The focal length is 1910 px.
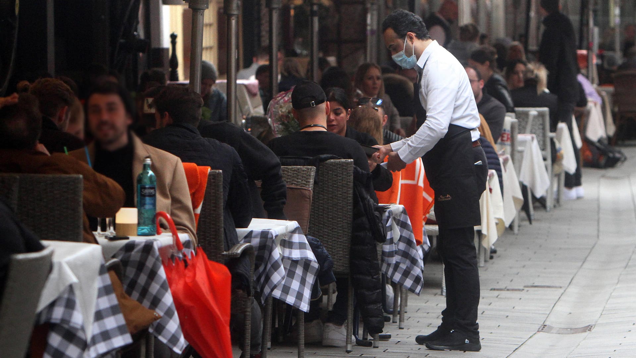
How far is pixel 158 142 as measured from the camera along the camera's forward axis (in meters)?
5.89

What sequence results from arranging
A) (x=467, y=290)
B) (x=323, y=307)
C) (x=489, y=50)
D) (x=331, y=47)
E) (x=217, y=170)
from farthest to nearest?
(x=331, y=47), (x=489, y=50), (x=323, y=307), (x=467, y=290), (x=217, y=170)

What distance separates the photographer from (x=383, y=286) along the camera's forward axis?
1035 centimetres

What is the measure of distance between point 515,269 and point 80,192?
348 inches

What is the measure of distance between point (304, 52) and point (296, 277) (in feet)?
69.4

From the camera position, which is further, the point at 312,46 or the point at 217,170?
the point at 312,46

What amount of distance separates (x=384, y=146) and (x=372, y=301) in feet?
3.11

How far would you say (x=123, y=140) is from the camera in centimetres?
442

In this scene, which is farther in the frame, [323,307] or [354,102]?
[354,102]

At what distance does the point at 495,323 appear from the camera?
420 inches

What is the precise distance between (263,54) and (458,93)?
1796cm

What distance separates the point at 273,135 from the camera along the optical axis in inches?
464

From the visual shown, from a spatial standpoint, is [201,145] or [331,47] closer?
[201,145]

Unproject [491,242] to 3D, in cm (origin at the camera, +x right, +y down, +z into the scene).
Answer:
(122, 44, 1346)

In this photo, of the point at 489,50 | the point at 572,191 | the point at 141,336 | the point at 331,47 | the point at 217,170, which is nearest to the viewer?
the point at 141,336

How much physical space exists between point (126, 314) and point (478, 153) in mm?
3724

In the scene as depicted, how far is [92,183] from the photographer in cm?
533

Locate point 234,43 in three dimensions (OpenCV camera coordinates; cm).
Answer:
(-50, -82, 1151)

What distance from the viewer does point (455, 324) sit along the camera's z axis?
9352 millimetres

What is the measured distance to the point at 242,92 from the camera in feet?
59.9

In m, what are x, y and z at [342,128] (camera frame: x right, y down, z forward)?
(0.14, -0.29, 10.84)

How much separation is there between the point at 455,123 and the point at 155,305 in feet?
10.2

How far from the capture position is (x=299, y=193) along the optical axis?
8.94 meters
